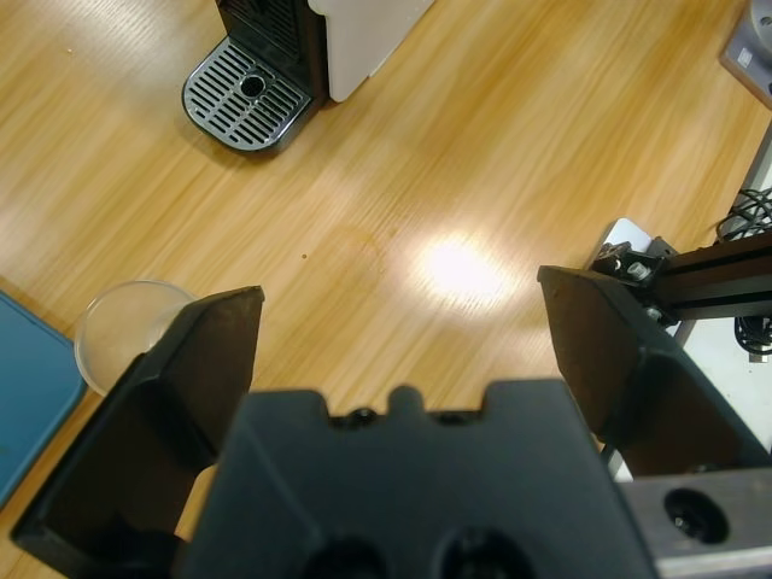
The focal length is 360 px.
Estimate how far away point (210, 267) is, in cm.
29.2
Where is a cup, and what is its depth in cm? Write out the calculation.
Location: (128, 331)
Endpoints: (78, 368), (163, 281)
Size in pixels = √((163 − 78)² + (368 − 281)²) = 122 px
Physical size ≈ 6.7 cm
Depth = focal length × physical size / size in pixels = 360 × 6.7 / 122 = 19.8 cm
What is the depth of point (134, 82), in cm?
29.2
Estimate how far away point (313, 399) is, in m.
0.06
